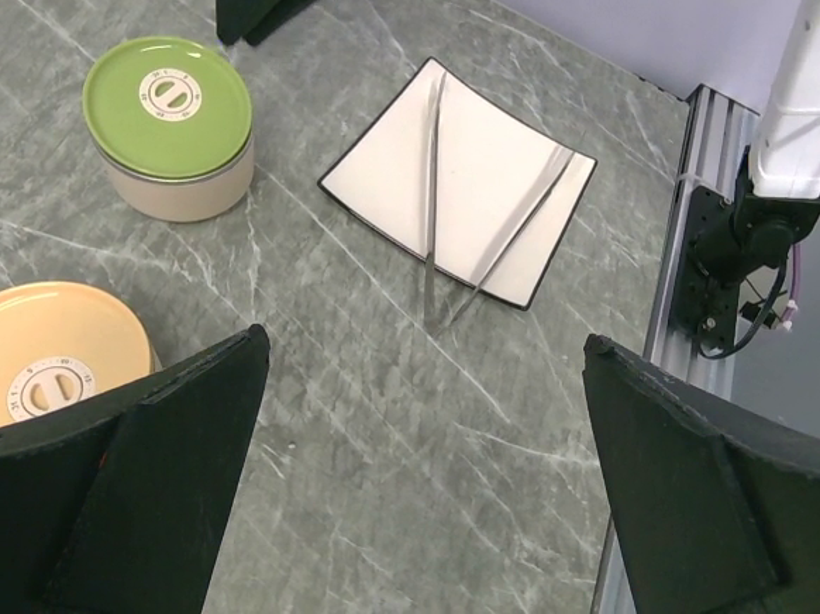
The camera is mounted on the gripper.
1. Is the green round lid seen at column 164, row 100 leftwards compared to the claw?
Yes.
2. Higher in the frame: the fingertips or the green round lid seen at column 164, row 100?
The green round lid seen at column 164, row 100.
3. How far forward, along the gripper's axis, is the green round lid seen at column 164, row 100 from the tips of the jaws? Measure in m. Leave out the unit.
0.28
